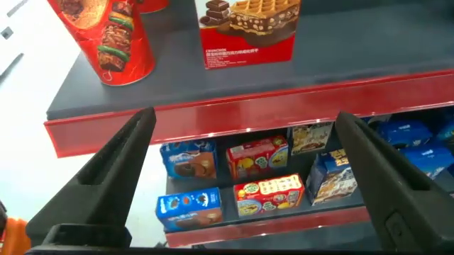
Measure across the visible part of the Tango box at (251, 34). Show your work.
True size ≈ 9.6 cm
Edges: (200, 34), (294, 34)
Size in pixels = 294 - 200 = 94 px
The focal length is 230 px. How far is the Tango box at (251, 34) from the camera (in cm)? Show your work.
Distance from the camera = focal length · true size / size in pixels = 230 · 9.6 / 94 = 23.5 cm
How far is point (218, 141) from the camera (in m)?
0.611
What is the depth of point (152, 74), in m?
0.264
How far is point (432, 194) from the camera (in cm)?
7.5
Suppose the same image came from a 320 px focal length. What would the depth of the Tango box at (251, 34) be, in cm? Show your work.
Distance from the camera = focal length · true size / size in pixels = 320 · 9.6 / 94 = 32.7 cm
